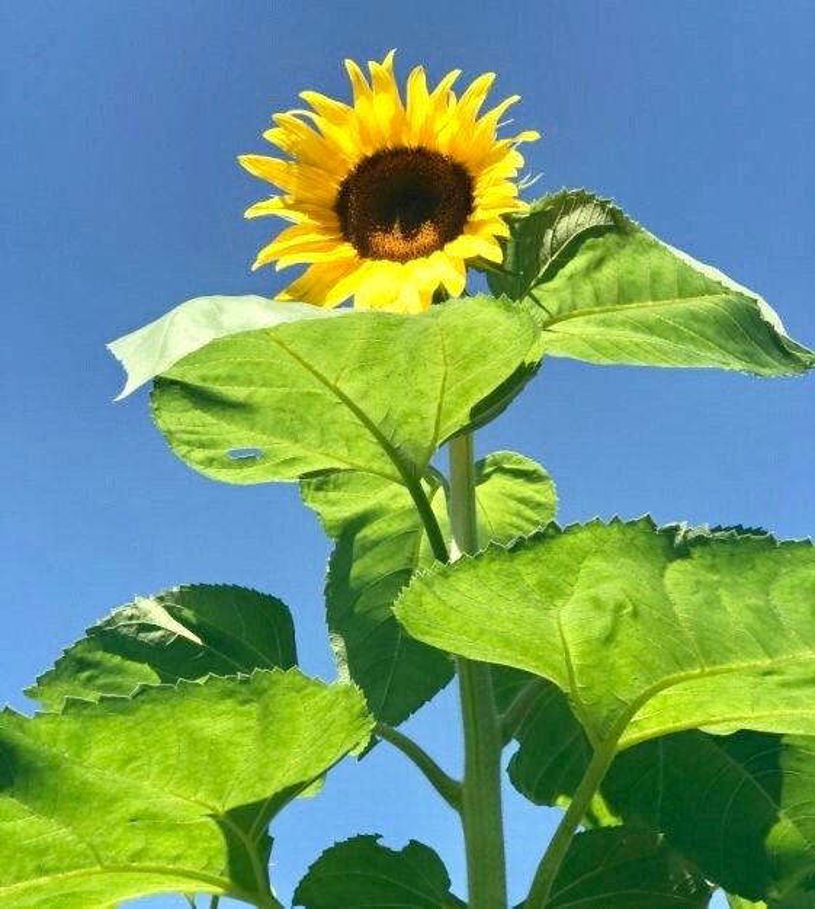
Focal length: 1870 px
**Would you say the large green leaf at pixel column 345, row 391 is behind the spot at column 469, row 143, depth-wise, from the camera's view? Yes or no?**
No

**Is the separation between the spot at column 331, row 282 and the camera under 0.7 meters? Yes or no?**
No

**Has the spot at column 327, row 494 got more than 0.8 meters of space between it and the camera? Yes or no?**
Yes

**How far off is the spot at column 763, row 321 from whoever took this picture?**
About 1.21 meters

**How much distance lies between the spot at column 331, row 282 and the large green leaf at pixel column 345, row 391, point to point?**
About 0.31 meters

